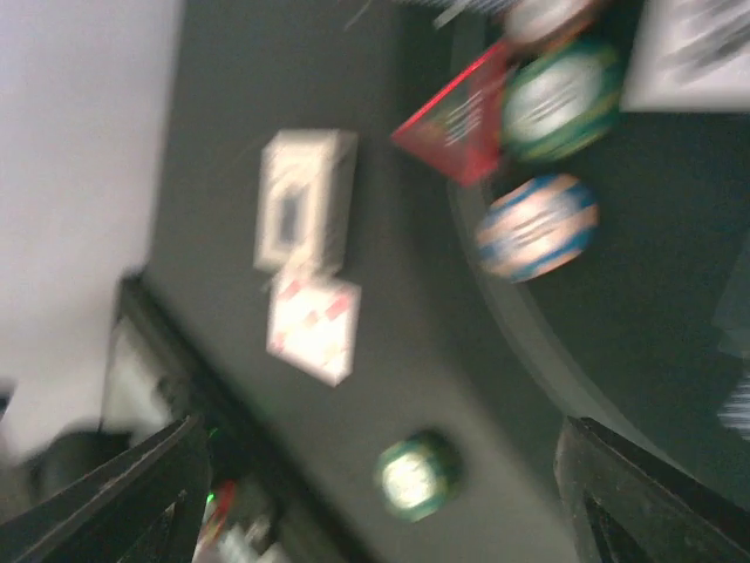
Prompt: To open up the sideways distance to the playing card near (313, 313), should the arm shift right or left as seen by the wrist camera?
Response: right

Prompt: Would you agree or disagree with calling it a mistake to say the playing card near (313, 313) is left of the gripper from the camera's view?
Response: disagree

